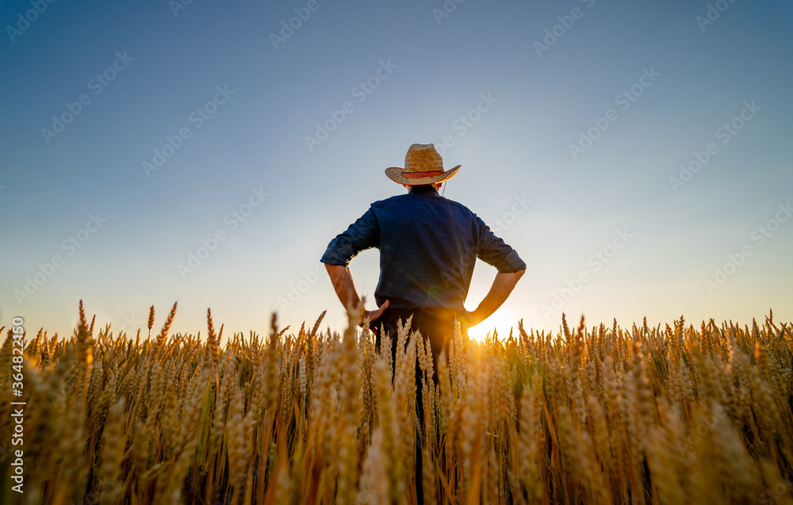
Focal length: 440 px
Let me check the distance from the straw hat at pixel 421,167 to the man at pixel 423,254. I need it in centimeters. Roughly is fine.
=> 51 cm
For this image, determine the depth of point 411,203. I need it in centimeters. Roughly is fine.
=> 190 cm
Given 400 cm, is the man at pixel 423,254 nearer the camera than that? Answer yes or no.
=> Yes
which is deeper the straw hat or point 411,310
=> The straw hat
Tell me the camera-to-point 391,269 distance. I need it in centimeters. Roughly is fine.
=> 186 cm
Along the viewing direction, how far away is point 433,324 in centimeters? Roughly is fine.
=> 178 cm
